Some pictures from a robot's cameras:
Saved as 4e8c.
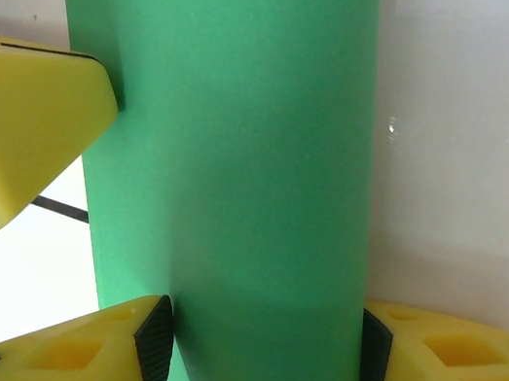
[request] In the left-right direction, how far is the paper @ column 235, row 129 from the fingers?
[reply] 0.5 cm to the left
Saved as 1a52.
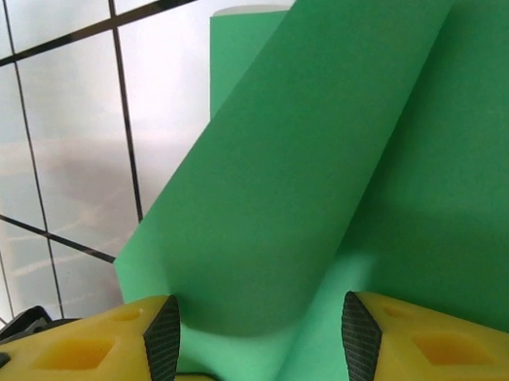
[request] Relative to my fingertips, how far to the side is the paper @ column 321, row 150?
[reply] 1.1 cm to the right
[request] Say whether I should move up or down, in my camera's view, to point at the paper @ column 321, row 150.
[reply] up
